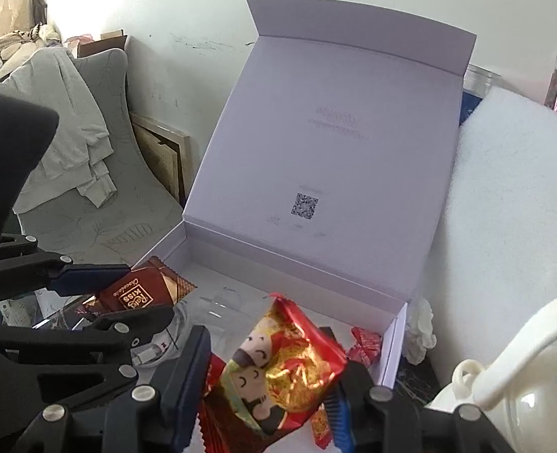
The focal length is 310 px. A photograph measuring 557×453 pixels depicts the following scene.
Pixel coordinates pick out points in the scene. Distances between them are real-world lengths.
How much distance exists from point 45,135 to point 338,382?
10.1 centimetres

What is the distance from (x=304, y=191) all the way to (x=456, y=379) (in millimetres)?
189

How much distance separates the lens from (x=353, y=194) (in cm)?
25.5

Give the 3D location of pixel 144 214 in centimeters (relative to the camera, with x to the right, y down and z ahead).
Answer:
(-37.0, -3.7, 80.5)

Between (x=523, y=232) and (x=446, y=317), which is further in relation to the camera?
(x=446, y=317)

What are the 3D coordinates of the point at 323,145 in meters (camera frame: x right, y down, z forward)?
(0.041, -0.072, 0.267)

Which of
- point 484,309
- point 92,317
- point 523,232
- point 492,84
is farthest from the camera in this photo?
point 492,84

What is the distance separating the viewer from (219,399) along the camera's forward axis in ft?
0.294

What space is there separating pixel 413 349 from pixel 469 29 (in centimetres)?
37.6

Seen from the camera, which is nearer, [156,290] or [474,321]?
[156,290]

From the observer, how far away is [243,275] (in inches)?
11.88

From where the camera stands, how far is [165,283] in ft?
0.589

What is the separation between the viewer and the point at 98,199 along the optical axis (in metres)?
0.757

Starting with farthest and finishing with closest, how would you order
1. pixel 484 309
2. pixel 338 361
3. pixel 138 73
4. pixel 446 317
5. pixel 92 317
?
1. pixel 138 73
2. pixel 446 317
3. pixel 484 309
4. pixel 92 317
5. pixel 338 361

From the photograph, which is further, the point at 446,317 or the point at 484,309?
the point at 446,317

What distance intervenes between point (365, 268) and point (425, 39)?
220 mm

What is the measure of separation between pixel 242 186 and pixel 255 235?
4.7 cm

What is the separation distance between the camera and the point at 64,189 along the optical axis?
27.08 inches

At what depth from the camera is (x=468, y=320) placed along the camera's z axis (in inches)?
8.12

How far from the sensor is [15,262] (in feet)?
0.363

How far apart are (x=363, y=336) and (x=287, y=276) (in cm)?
8.8

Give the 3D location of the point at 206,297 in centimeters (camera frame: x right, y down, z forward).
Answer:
(-7.0, 6.9, 29.2)

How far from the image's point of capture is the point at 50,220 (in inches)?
26.24
